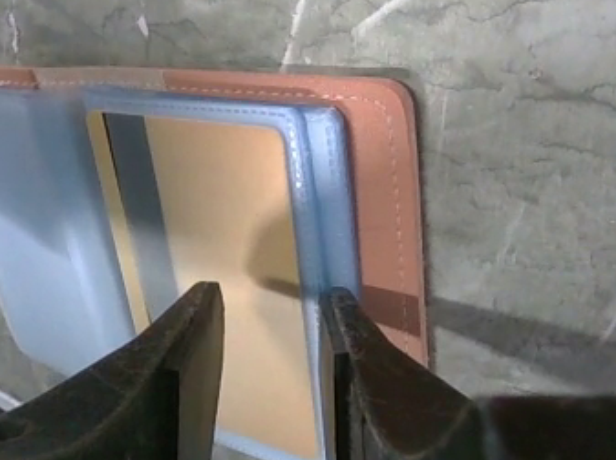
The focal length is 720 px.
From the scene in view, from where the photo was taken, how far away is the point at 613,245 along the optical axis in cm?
12.0

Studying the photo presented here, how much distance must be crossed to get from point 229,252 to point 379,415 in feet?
0.281

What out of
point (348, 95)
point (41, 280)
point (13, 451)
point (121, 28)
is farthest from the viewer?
point (41, 280)

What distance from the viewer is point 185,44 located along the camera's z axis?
0.153m

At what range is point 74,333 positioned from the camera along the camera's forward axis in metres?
0.213

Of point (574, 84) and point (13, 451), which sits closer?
point (13, 451)

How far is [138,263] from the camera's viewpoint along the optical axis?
17.9 centimetres

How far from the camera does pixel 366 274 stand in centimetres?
14.8

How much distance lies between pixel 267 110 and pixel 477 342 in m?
0.062

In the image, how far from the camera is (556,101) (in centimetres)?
11.5

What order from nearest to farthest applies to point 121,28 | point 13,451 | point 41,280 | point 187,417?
1. point 13,451
2. point 187,417
3. point 121,28
4. point 41,280

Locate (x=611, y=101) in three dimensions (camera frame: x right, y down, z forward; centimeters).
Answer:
(4.7, -2.0, 11.0)

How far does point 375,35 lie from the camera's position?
127 mm

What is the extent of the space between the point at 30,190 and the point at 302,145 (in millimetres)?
93

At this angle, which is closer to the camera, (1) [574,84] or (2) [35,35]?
(1) [574,84]

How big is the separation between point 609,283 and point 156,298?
0.106 m

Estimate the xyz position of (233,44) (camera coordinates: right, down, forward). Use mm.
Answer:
(-15, -38, 146)

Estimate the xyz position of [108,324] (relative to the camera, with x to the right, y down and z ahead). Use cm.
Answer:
(-5.5, 2.6, 19.9)

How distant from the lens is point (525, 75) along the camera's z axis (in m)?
0.116

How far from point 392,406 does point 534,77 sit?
6.1cm

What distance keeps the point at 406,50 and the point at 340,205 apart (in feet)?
0.108

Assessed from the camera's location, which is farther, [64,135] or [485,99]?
[64,135]

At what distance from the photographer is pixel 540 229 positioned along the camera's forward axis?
0.127m
